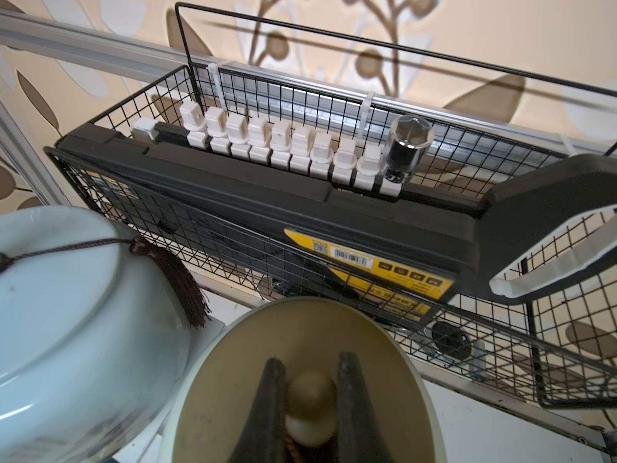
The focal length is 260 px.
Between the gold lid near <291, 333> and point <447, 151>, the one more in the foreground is the gold lid near <291, 333>.
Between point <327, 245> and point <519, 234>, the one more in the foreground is point <327, 245>.
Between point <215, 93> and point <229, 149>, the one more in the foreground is point <229, 149>.
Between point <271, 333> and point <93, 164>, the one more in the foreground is point <271, 333>.
